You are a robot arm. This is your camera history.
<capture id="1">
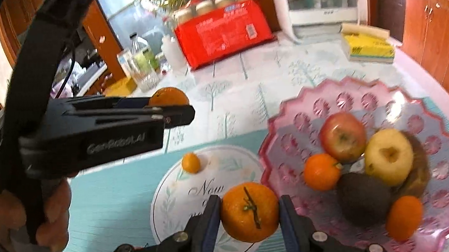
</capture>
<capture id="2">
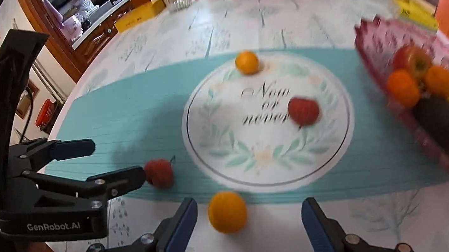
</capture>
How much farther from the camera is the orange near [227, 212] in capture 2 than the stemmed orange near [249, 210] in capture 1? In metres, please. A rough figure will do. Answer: 0.04 m.
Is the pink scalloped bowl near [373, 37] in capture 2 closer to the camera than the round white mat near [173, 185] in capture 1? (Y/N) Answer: Y.
